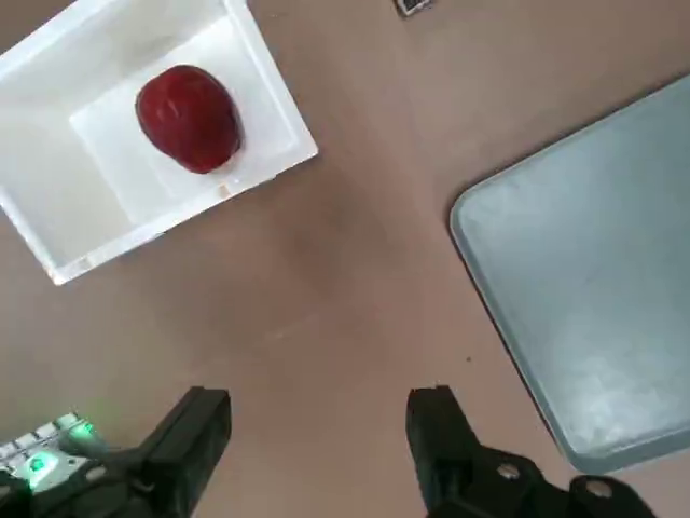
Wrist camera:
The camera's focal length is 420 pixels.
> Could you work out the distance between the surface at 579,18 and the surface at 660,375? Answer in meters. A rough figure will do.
Best guess: 0.34 m.
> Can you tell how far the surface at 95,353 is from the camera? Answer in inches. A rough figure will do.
Around 19 in.
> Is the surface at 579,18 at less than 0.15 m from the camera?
Nope.
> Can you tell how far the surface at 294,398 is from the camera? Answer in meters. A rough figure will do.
I'd say 0.48 m.
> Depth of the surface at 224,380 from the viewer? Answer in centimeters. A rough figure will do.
48 cm, roughly.
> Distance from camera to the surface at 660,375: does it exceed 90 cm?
Nope.
